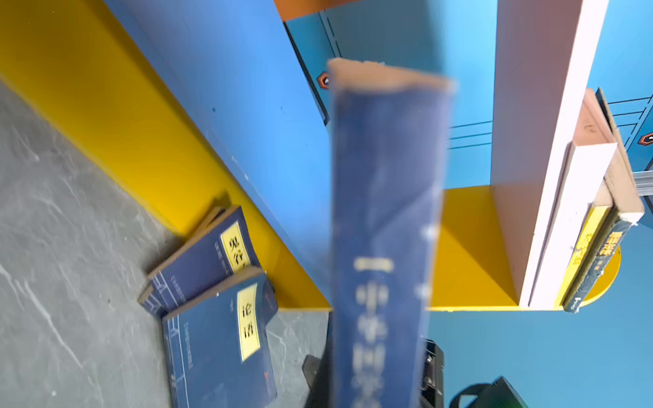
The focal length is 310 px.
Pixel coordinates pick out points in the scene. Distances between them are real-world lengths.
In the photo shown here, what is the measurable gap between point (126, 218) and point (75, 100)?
11.4cm

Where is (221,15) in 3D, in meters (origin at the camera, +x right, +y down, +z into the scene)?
(-0.092, -0.158, 0.275)

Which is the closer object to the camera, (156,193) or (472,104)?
(156,193)

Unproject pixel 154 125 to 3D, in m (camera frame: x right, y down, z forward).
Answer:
(-0.191, -0.085, 0.369)

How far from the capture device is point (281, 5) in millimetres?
516

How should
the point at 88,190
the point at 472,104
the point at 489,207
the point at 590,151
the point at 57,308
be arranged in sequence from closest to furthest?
the point at 590,151
the point at 57,308
the point at 88,190
the point at 489,207
the point at 472,104

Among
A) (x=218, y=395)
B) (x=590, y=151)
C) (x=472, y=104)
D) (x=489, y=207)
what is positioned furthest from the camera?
(x=472, y=104)

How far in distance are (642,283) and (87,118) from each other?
102.7 cm

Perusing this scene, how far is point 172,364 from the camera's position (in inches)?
14.46

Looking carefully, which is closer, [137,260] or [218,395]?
[137,260]

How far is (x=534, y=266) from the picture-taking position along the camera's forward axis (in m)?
0.325

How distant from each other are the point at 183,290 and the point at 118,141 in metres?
0.166

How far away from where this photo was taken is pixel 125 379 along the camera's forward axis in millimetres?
345

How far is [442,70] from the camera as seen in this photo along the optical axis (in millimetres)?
569

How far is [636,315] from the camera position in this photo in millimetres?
633

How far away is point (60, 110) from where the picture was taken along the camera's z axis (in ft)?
0.941

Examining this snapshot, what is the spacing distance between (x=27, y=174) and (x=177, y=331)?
19.3 centimetres

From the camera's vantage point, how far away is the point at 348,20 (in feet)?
1.700

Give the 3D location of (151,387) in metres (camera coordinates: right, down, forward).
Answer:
(-0.180, 0.178, 0.372)

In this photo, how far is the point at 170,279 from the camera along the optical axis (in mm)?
368

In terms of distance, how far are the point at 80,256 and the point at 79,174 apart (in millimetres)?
69

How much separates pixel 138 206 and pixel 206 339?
163 millimetres

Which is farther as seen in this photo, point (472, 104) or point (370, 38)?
point (472, 104)
